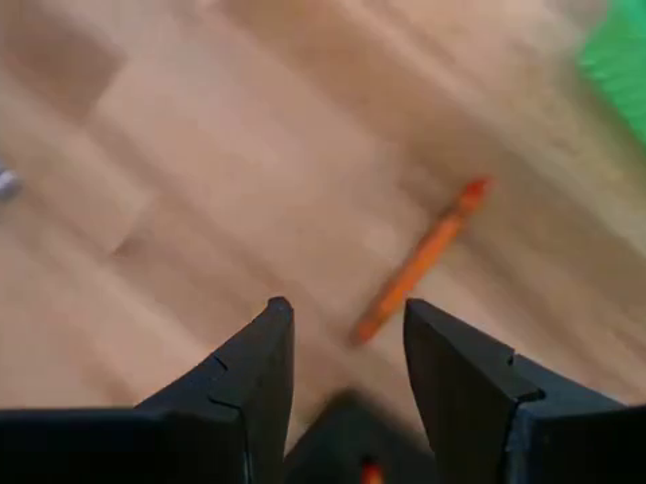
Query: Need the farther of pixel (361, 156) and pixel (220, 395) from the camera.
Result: pixel (361, 156)
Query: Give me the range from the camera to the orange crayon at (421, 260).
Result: 205 mm
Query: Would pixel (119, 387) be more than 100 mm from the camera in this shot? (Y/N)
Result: Y
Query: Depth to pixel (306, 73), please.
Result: 201 mm
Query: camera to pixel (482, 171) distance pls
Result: 201 mm
